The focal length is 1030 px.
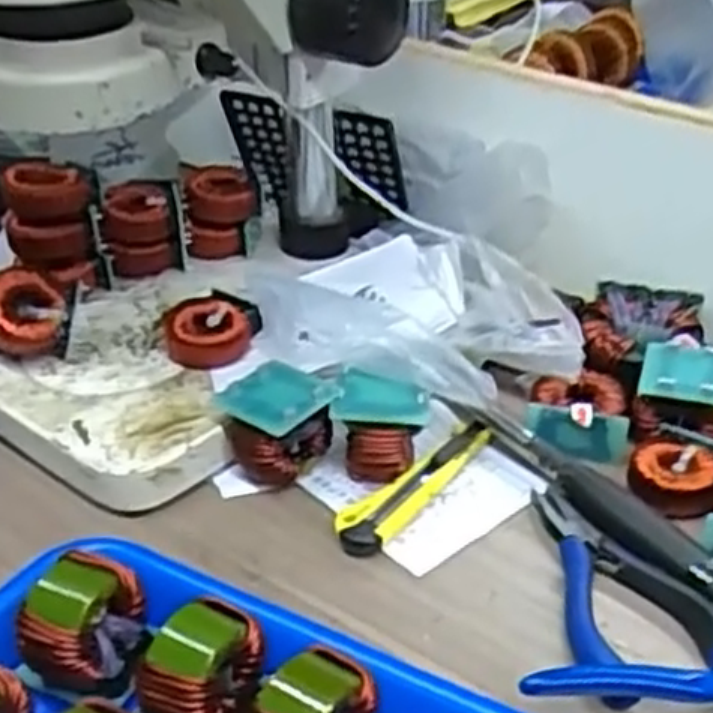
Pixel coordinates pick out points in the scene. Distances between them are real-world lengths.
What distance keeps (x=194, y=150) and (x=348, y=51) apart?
24.8cm

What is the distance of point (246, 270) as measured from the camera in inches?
25.77

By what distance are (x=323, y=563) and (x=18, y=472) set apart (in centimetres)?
17.2

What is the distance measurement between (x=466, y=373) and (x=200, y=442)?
0.133 m

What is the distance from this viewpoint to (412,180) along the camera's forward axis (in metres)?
0.706

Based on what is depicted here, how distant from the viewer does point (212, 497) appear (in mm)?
508

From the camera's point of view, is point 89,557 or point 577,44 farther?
point 577,44

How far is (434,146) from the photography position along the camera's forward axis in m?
0.671

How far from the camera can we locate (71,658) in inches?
14.56

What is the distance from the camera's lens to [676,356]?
0.534 meters

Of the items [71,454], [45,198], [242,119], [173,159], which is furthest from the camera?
[173,159]

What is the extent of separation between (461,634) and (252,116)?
1.247 feet

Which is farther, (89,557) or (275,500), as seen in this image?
(275,500)

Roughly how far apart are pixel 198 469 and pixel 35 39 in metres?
0.198

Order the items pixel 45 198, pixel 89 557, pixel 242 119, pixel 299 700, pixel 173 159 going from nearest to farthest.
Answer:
pixel 299 700
pixel 89 557
pixel 45 198
pixel 242 119
pixel 173 159

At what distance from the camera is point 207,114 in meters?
0.721

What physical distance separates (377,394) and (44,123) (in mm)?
184

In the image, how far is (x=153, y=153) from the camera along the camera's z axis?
755 mm

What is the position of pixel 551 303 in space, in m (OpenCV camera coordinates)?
(0.102, -0.026, 0.540)

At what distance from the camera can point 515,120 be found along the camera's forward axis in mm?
628

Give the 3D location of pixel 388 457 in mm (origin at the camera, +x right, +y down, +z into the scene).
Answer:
(15, 49, 499)

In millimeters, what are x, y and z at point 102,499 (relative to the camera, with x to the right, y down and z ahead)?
(-120, 68, 490)

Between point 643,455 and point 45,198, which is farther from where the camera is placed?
point 45,198
